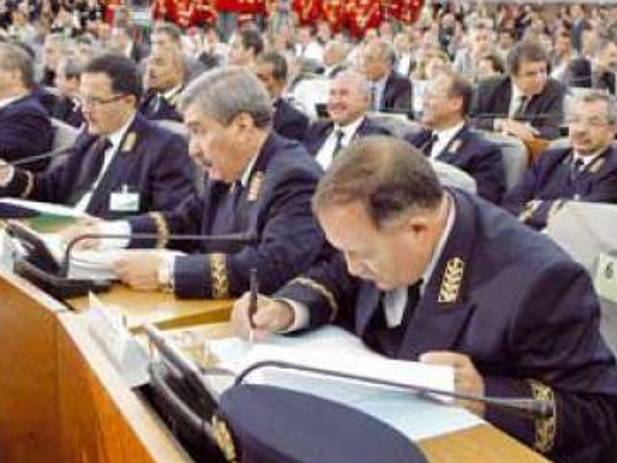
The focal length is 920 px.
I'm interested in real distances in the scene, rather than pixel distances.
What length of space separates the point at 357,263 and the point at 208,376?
284 millimetres

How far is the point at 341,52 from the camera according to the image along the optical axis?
918 centimetres

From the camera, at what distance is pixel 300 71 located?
8.84 m

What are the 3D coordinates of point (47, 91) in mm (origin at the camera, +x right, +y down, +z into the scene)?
(-1376, -738, 4933)

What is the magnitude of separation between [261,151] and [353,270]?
3.06ft

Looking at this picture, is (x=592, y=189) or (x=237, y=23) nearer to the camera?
(x=592, y=189)

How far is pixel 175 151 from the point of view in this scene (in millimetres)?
3007

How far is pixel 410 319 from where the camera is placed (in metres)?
1.57

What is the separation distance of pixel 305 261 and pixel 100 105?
129 cm

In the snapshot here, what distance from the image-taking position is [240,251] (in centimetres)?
229

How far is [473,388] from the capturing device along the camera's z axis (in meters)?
1.32

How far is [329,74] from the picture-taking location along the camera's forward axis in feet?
27.5

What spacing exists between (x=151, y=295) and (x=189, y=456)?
95cm

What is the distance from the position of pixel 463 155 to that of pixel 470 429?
2.70 meters

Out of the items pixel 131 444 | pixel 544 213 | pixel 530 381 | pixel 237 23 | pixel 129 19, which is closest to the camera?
pixel 131 444

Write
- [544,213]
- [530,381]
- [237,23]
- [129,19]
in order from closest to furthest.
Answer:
[530,381]
[544,213]
[129,19]
[237,23]

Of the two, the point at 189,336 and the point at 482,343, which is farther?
the point at 189,336

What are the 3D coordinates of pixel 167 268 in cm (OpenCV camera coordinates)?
(-31, 8, 204)

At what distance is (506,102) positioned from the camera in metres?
5.98

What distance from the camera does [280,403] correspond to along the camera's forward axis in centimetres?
108

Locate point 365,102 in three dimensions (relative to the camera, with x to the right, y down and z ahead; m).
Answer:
(0.28, -0.64, 4.52)

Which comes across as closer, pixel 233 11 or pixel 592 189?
pixel 592 189

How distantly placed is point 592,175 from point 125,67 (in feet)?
5.72
